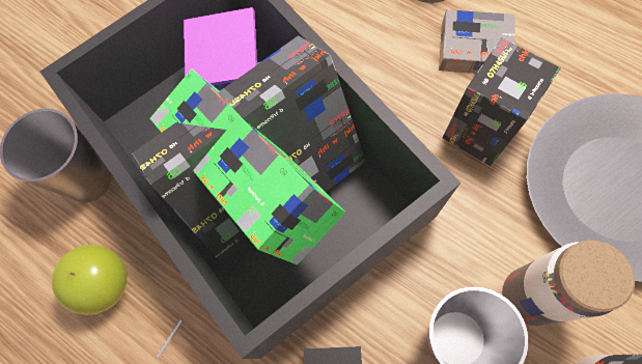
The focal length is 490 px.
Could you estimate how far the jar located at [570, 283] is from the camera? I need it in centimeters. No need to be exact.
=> Approximately 41 centimetres.
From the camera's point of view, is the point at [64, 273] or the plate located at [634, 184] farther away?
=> The plate located at [634, 184].
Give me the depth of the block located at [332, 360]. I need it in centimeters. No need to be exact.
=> Approximately 50 centimetres.
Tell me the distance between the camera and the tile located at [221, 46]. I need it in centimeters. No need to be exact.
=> Approximately 56 centimetres.
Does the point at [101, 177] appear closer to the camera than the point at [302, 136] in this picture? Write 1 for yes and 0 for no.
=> 0
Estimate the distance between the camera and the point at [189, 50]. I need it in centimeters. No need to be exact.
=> Approximately 56 centimetres.
